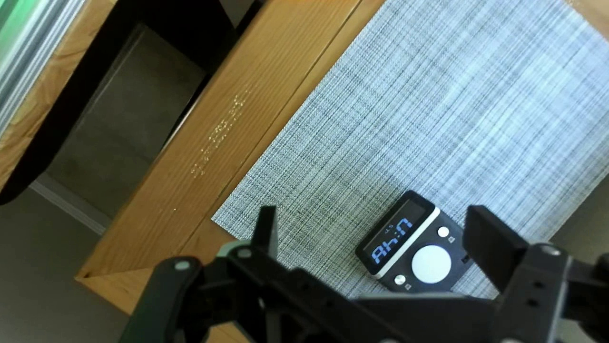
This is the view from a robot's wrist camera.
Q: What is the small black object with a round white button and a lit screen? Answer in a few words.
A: a digital timer
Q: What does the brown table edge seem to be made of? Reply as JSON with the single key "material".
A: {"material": "wood"}
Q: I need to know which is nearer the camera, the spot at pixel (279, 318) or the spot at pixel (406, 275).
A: the spot at pixel (279, 318)
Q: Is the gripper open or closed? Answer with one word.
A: Open
